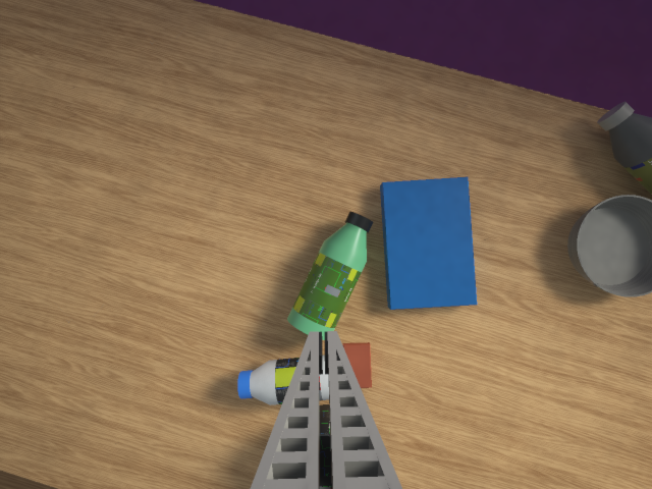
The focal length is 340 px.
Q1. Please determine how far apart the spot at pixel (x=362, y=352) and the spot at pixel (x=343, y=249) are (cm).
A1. 13 cm

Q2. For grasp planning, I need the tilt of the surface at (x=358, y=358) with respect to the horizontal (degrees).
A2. 0°

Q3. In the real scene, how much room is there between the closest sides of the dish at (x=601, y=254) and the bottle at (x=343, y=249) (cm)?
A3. 23 cm

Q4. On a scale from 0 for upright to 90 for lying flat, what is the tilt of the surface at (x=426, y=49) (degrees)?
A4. 0°

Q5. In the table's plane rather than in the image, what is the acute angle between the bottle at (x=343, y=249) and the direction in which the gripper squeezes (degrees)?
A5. 64°

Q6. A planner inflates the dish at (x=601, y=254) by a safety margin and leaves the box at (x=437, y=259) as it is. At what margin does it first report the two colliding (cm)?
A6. 11 cm

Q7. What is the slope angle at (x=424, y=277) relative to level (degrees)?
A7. 0°

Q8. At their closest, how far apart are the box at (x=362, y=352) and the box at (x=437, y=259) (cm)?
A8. 5 cm

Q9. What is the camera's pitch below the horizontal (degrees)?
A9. 88°

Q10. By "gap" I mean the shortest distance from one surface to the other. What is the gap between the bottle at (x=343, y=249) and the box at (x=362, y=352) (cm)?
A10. 2 cm

